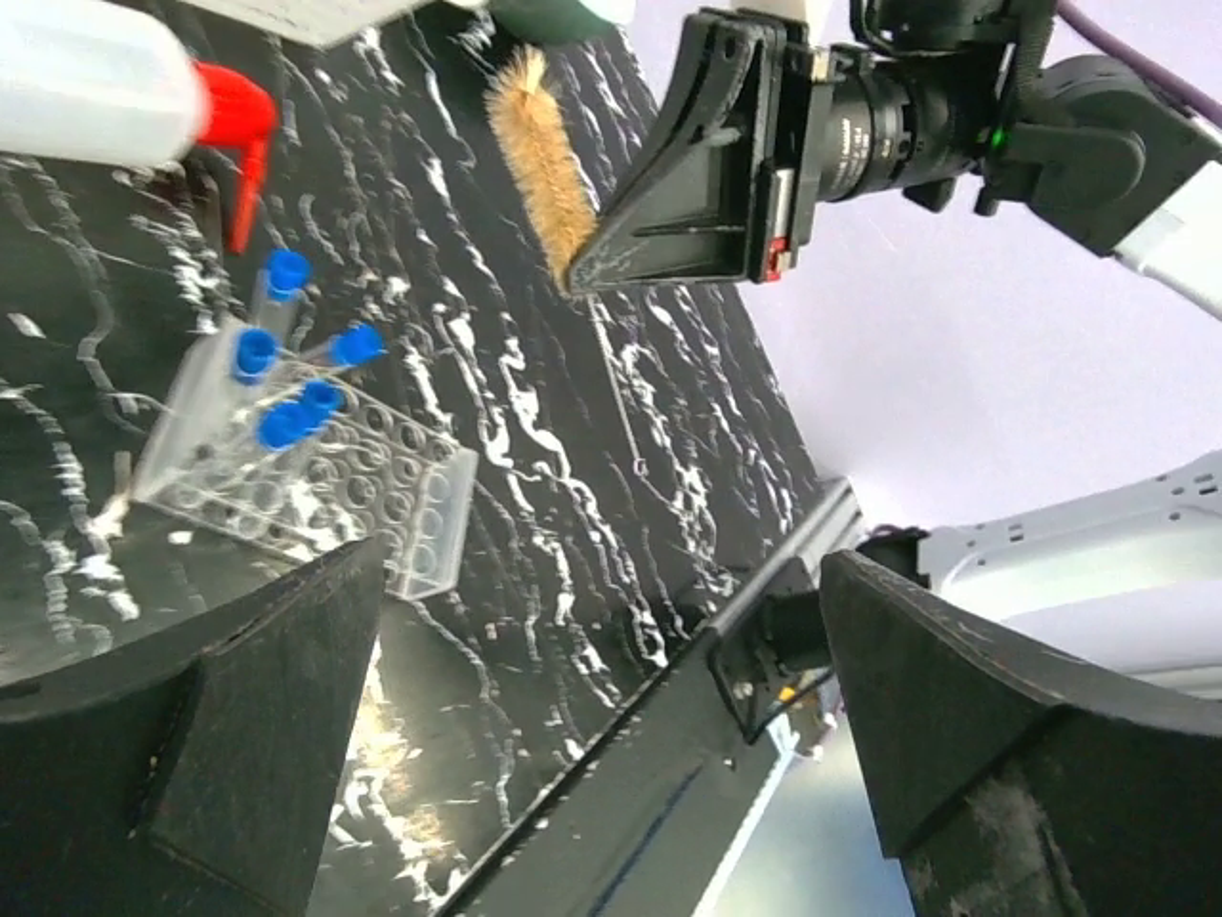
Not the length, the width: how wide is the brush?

That'd be about 1 inch.

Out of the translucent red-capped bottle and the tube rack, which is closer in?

It's the translucent red-capped bottle.

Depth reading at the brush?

Looks like 11 inches.

